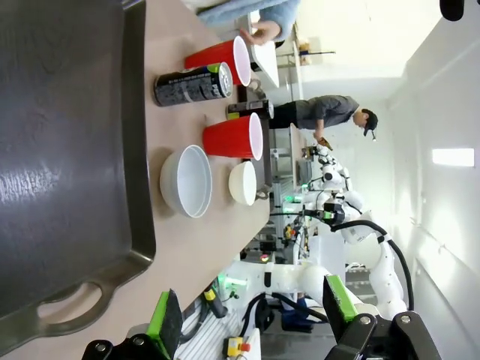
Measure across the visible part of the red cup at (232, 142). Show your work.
Real span ≈ 7.0 cm
Endpoints: (232, 119), (232, 157)
Apparent span = 157 − 119 = 38 px
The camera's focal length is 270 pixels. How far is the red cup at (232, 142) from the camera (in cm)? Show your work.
Depth = focal length × real span / apparent span = 270 × 7.0 / 38 = 49.7 cm
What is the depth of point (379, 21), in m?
3.029
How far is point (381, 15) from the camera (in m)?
2.977
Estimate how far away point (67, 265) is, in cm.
23.1
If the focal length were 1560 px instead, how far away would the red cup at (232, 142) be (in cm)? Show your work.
Depth = focal length × real span / apparent span = 1560 × 7.0 / 38 = 287.4 cm
